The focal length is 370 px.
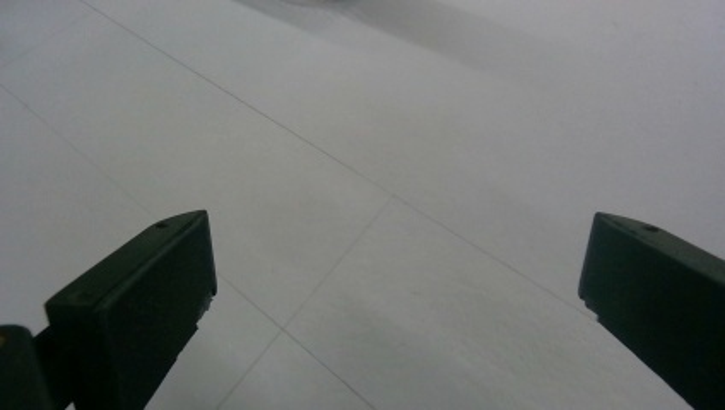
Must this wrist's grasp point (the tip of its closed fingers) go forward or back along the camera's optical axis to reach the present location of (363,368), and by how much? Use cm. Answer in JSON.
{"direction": "forward", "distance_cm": 5.7}

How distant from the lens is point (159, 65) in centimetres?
27.1

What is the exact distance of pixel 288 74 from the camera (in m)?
0.260

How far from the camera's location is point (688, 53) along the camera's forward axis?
0.817 ft

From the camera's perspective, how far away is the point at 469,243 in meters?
0.194

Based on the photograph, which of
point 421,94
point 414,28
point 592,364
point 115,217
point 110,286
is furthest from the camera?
point 414,28

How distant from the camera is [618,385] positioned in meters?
0.160

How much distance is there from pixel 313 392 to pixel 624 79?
267 millimetres

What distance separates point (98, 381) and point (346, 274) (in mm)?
136

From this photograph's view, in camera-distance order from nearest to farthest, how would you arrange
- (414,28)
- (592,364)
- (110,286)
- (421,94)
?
(110,286), (592,364), (421,94), (414,28)

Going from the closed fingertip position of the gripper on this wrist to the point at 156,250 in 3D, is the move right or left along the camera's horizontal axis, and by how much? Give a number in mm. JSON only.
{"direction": "left", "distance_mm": 48}

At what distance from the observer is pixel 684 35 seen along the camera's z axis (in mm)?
258

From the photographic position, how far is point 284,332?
0.178 meters

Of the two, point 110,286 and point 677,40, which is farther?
point 677,40

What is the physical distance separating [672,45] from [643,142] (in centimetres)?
9.4

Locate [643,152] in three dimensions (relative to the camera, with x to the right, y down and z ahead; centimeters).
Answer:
(16.4, -3.0, 21.5)

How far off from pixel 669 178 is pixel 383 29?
206 millimetres

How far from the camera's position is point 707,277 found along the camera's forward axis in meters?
0.064

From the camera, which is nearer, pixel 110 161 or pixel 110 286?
pixel 110 286

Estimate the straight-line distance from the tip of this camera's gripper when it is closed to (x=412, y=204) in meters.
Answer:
0.097

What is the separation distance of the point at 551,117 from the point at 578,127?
1.7 cm

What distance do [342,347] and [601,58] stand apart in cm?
25.2

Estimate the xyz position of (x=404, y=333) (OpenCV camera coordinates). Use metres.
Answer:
(0.020, 0.061, 0.175)

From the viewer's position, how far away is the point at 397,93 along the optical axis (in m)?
0.246

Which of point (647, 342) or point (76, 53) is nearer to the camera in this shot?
point (647, 342)

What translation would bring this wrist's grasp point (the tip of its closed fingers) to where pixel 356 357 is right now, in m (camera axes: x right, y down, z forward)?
(-0.011, 0.064, 0.059)

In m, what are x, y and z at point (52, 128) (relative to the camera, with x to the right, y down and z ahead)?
(-0.208, -0.051, 0.247)
